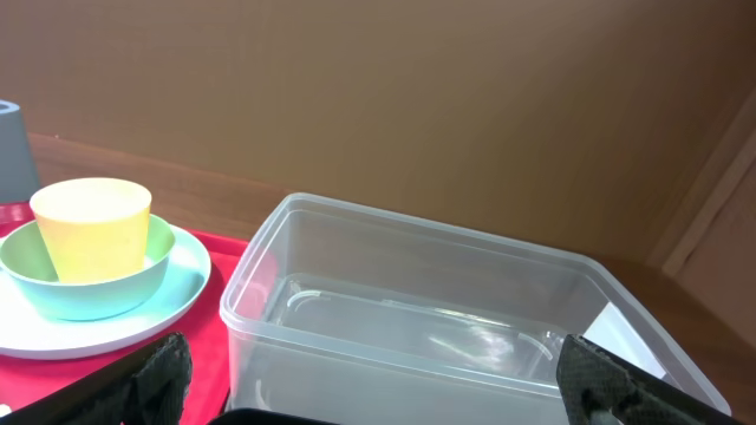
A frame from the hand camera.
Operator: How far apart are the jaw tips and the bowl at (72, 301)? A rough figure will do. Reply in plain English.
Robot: The fingertips are 28 cm from the bowl at (72, 301).
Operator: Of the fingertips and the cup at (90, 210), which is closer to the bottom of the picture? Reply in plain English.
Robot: The fingertips are nearer the bottom of the picture than the cup at (90, 210).
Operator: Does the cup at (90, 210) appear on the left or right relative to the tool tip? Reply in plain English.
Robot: Left!
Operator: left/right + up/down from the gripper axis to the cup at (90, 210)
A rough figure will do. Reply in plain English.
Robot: The in-plane displacement from the gripper axis to the cup at (90, 210) amounts to 21 cm to the left and 4 cm down.
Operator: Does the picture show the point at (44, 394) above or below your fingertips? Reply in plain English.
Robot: The point at (44, 394) appears below the fingertips in the picture.
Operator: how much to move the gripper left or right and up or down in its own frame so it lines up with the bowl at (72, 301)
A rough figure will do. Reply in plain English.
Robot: Aligning the claw with the bowl at (72, 301) in the end effector's frame takes 22 cm to the left and 10 cm down.
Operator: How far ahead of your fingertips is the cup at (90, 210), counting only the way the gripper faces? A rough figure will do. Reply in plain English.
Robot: Approx. 18 cm.
